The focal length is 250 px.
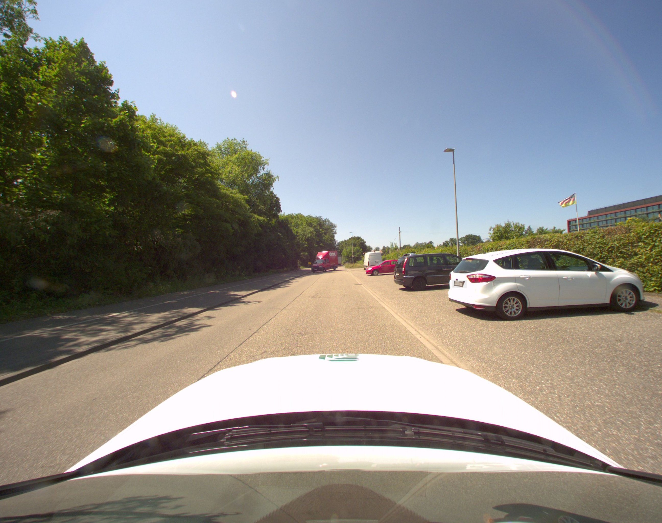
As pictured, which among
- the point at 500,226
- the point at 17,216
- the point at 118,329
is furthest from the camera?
the point at 500,226

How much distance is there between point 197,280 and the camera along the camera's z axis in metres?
16.9

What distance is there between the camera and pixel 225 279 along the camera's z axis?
69.4 ft

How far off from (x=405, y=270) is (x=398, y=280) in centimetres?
73

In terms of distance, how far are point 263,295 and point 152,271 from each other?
740 centimetres

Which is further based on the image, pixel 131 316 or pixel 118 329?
pixel 131 316

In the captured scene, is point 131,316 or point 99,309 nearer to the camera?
point 131,316

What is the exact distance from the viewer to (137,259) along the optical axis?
14.2 m

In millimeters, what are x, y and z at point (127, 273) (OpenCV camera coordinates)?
(-10206, 668, 12160)

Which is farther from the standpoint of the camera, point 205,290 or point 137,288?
point 205,290

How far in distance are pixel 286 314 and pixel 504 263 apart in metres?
5.83

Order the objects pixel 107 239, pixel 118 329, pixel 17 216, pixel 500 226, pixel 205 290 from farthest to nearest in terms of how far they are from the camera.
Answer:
pixel 500 226 > pixel 205 290 > pixel 107 239 > pixel 17 216 > pixel 118 329

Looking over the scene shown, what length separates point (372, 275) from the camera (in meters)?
24.8

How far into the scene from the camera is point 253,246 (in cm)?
3007

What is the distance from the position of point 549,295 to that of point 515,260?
4.34 feet

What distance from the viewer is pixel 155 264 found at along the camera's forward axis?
14.9m

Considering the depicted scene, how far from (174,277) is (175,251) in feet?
6.53

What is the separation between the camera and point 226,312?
870 centimetres

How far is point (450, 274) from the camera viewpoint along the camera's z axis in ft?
22.5

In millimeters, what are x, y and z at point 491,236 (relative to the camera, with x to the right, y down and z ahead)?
(10390, -1520, 16501)

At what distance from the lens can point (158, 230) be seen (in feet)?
46.7

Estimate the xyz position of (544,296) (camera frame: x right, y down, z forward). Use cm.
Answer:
(484, 84, 575)

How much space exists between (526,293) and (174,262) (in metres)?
17.5
